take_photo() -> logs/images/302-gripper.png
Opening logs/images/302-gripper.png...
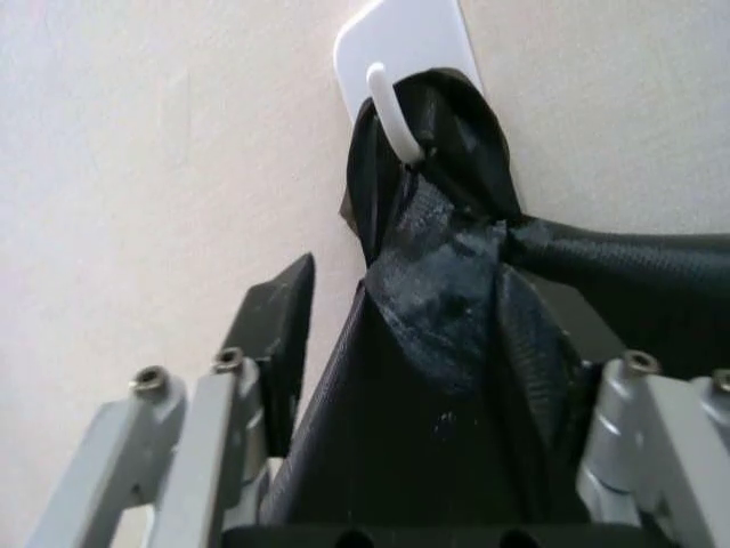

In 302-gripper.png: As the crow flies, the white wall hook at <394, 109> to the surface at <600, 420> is 7.5 cm.
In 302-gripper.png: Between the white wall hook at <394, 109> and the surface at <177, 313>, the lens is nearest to the white wall hook at <394, 109>.
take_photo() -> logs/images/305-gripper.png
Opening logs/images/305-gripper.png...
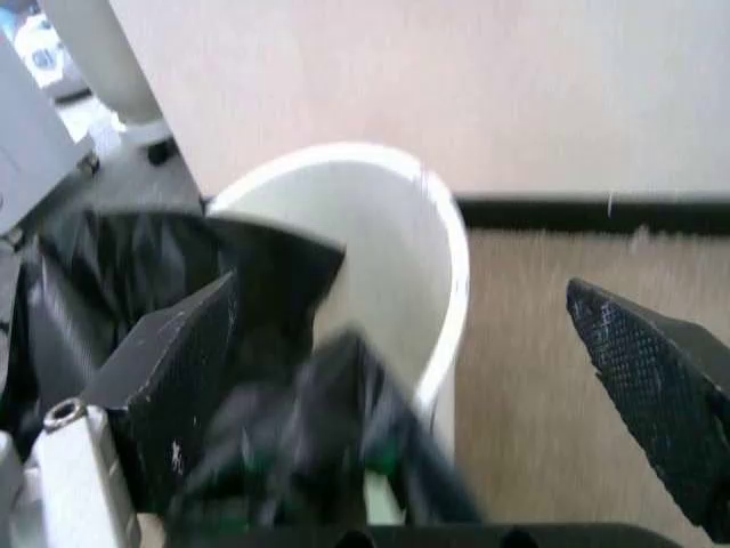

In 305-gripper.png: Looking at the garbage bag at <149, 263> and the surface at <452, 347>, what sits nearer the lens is the surface at <452, 347>.
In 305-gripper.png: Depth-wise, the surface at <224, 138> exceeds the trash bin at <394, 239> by 37.2 cm.
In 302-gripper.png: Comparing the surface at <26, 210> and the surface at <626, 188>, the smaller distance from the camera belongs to the surface at <626, 188>.
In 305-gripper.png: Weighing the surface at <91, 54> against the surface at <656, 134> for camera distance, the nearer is the surface at <656, 134>.
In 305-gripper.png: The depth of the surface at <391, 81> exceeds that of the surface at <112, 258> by 26.2 cm.
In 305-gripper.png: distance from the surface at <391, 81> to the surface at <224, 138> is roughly 35.2 cm
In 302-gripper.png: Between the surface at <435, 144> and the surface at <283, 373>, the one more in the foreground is the surface at <283, 373>.
